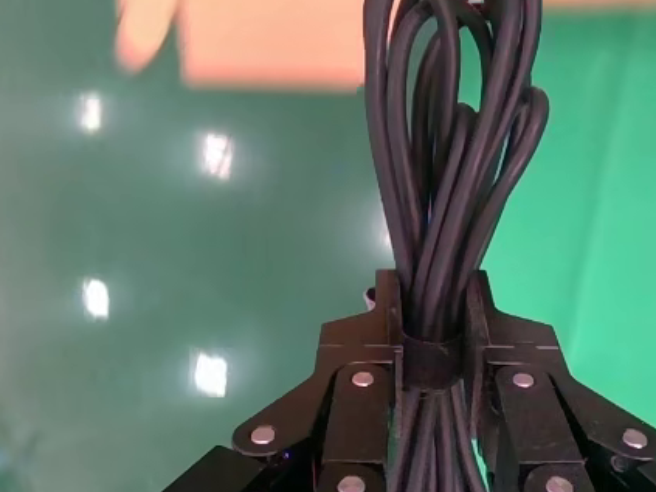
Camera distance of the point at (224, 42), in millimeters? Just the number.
410
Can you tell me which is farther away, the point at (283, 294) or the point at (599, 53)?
point at (283, 294)
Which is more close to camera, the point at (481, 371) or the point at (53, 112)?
point at (481, 371)
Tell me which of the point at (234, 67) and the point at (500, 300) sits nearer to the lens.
point at (500, 300)
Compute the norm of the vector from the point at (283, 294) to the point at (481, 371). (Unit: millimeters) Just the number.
349
